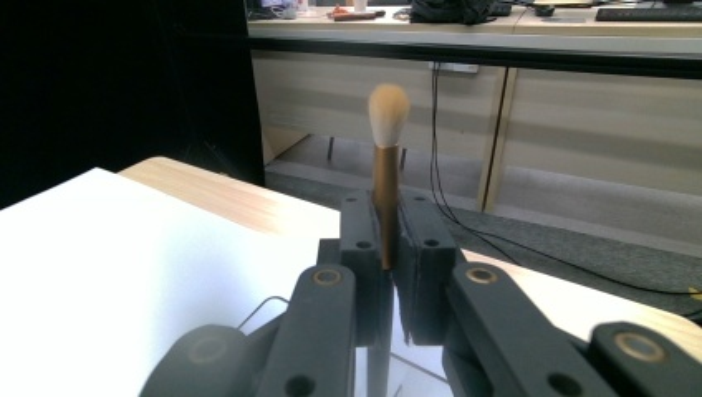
### Find the distance between pixel (543,240) and the camera.
138 cm

### Find the distance between pixel (100,282) and the camera.
37 cm

### Find the distance between pixel (606,199) and the camera.
154 cm

### Find the distance between pixel (504,153) and the camera.
137 cm

### Find the distance between pixel (416,58) and the camera.
96 cm

### Find the distance between pixel (65,133) and the camera.
120 cm

